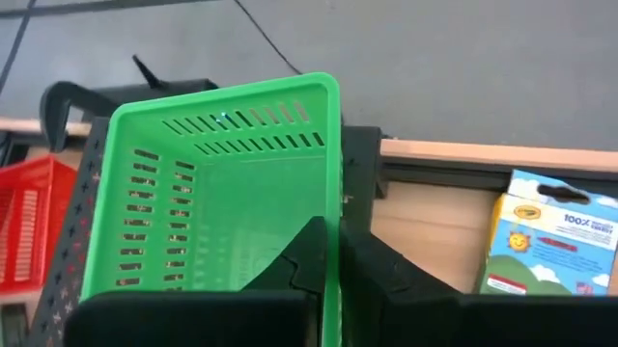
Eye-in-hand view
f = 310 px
Q: Compared with the surface at (42, 59), is the green slotted basket at (213, 212) farther from the camera?
1: Yes
2: No
A: 2: No
Q: The surface at (100, 29): more than 98 cm from the lens or not?
1: No
2: Yes
A: 2: Yes
Q: Estimate depth: the surface at (555, 125).
1: 61.4 cm
2: 37.6 cm
3: 100.3 cm
4: 163.8 cm
A: 3: 100.3 cm
Q: How much farther into the scene does the surface at (237, 61) lie than the surface at (160, 244)?
1: 236.6 cm
2: 130.9 cm
A: 2: 130.9 cm
Q: How much distance separates the camera from the surface at (444, 90)?
1: 23.5 cm
2: 67.3 cm
3: 39.8 cm
4: 113.9 cm
A: 4: 113.9 cm
Q: How far from the camera would you say the surface at (293, 89) is?
1: 12.2 cm
2: 19.8 cm
A: 1: 12.2 cm
